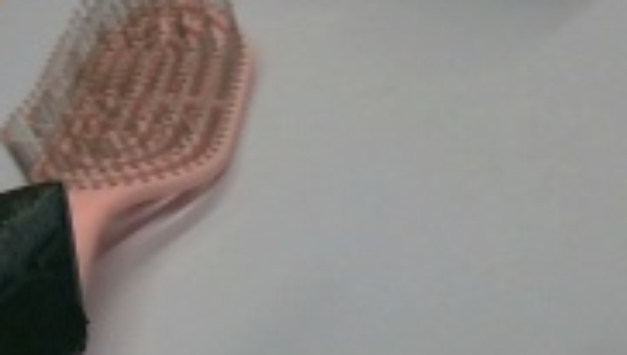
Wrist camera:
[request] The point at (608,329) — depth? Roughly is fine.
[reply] approximately 7 inches
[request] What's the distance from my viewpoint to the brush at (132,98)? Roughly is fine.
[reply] approximately 11 inches
